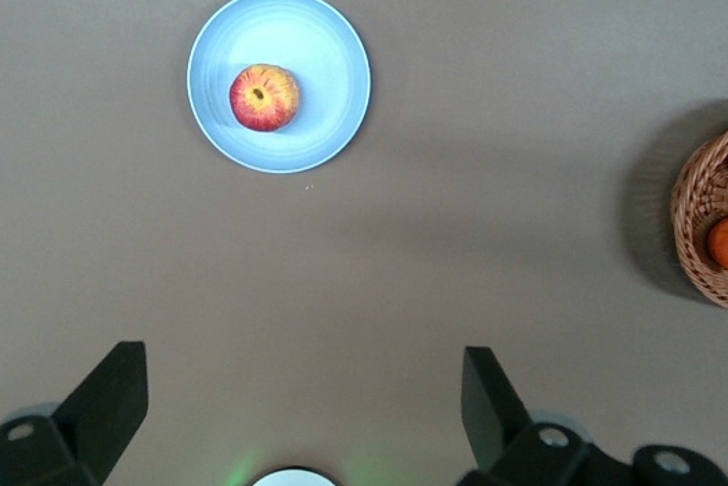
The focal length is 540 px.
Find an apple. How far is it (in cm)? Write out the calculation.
Pixel: (266, 96)
Edges: (230, 97), (299, 97)
Span in pixels = 299 − 230 = 69 px
Real span ≈ 7.1 cm
Distance from the camera = focal length × real span ÷ span in pixels = 540 × 7.1 ÷ 69 = 55.6 cm
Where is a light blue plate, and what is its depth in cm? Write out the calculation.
Pixel: (287, 29)
Edges: (187, 81), (370, 81)
Span in pixels = 370 − 187 = 183 px
Real span ≈ 19.9 cm
Distance from the camera = focal length × real span ÷ span in pixels = 540 × 19.9 ÷ 183 = 58.7 cm
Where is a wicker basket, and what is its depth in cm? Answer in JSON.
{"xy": [709, 193], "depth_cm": 61.6}
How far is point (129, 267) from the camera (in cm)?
65.3
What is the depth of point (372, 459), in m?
0.716
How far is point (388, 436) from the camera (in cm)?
70.9
